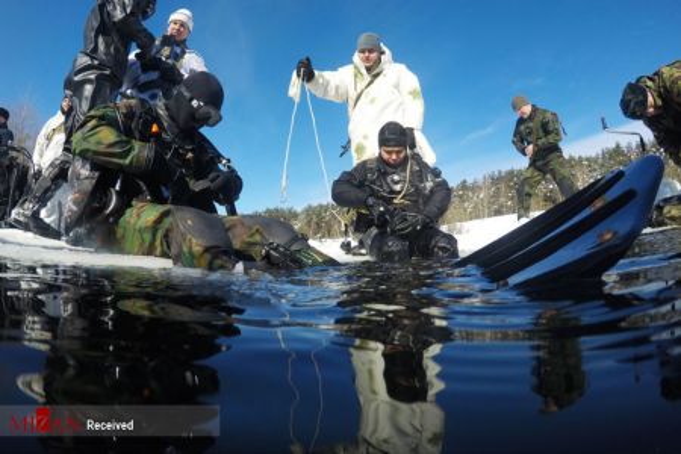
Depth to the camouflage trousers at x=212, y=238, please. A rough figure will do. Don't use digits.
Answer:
two hundred one centimetres
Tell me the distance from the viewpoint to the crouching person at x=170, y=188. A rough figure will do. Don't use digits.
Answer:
two hundred thirty-nine centimetres
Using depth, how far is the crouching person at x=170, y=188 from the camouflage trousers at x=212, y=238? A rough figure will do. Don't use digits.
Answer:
forty-nine centimetres
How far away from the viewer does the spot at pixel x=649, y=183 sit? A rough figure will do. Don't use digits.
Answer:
one hundred forty-six centimetres
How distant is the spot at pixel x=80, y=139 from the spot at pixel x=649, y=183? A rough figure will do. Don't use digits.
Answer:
one hundred eighty-one centimetres
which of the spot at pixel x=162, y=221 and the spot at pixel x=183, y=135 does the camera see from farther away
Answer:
the spot at pixel x=183, y=135
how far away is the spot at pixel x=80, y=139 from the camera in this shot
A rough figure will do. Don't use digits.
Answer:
two hundred sixteen centimetres
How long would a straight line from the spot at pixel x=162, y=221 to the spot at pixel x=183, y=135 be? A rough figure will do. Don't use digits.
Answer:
forty-nine centimetres
